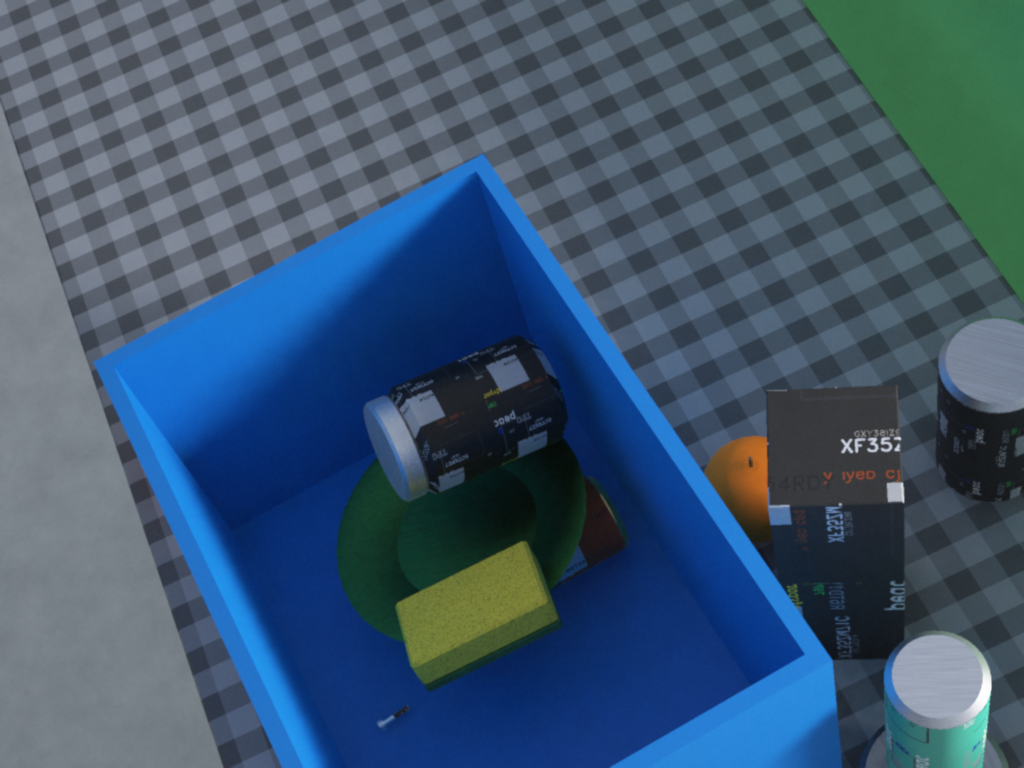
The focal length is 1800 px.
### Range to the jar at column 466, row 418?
I'd say 105.5 cm.

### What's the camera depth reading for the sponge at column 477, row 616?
That's 103.3 cm.

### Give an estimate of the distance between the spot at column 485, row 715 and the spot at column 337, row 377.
Roughly 23.4 cm.

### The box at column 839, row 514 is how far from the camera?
Looks like 93.2 cm.

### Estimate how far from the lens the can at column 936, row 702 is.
Close to 90.2 cm.

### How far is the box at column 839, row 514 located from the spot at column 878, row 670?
Best guess: 19.9 cm.

